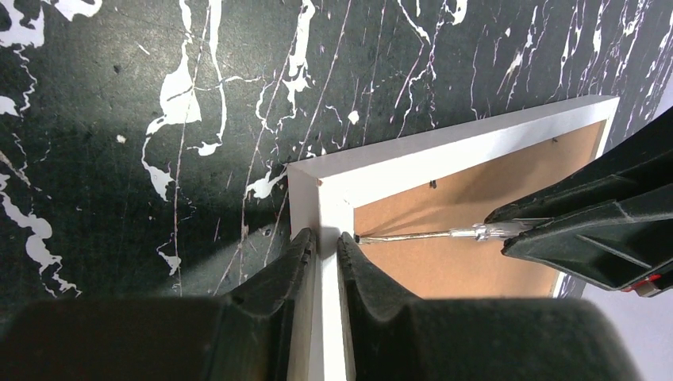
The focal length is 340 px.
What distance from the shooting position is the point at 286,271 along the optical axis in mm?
95

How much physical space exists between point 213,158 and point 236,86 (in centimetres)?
2.9

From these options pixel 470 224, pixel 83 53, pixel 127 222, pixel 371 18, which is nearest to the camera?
pixel 83 53

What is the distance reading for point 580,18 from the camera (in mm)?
276

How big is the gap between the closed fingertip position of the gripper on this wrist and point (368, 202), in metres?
0.03

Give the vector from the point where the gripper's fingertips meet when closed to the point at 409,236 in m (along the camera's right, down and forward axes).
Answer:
(0.047, 0.006, 0.043)

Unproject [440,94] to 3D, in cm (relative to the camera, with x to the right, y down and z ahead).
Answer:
(6.5, -5.8, 20.0)

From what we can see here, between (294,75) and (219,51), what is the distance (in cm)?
3.1

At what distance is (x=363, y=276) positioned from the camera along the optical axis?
0.09 metres

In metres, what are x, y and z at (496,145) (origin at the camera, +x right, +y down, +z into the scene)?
(0.103, -0.030, 0.211)

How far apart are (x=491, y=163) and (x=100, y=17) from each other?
0.22 m

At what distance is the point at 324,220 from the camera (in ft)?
0.47

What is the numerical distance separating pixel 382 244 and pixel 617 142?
0.45m

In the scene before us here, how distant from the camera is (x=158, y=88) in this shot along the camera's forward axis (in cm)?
11.3

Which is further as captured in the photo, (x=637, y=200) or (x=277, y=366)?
(x=637, y=200)

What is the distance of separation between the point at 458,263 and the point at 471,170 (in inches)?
2.78

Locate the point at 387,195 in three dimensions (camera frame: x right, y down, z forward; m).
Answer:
(0.027, 0.001, 0.163)

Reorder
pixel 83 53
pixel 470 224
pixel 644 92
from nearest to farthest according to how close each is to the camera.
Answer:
1. pixel 83 53
2. pixel 470 224
3. pixel 644 92

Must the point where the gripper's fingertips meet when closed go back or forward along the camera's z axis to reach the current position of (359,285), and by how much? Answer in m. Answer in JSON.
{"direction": "back", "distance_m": 0.065}

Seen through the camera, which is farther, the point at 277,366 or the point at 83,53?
the point at 83,53

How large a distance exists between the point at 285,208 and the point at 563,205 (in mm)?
149

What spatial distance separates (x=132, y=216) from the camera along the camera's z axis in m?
0.12

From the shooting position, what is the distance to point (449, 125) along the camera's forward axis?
0.21 m

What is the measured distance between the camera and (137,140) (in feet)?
0.37

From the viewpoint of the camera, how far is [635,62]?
1.280ft

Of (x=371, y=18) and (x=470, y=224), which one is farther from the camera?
(x=470, y=224)

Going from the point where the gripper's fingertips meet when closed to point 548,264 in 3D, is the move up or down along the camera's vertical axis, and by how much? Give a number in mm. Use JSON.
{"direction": "down", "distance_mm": 22}
